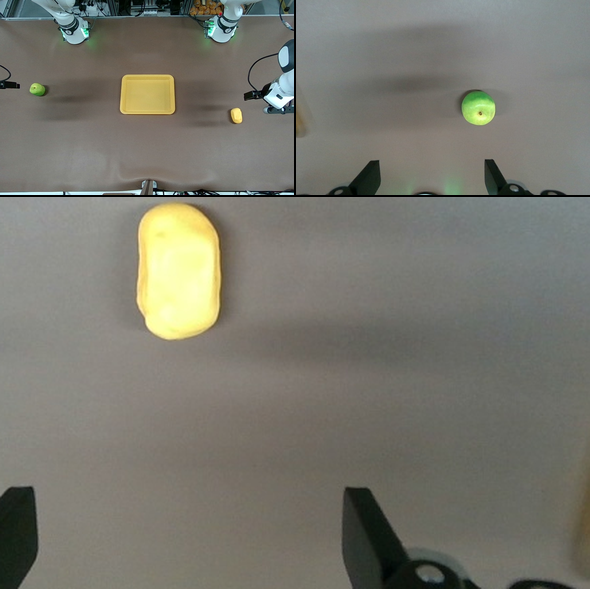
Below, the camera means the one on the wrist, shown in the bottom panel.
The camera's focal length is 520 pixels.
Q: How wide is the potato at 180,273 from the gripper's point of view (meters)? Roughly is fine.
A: I'd say 0.05 m.
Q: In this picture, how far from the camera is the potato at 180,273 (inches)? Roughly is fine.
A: Roughly 12 in.
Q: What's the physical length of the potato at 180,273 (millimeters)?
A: 88 mm end to end.
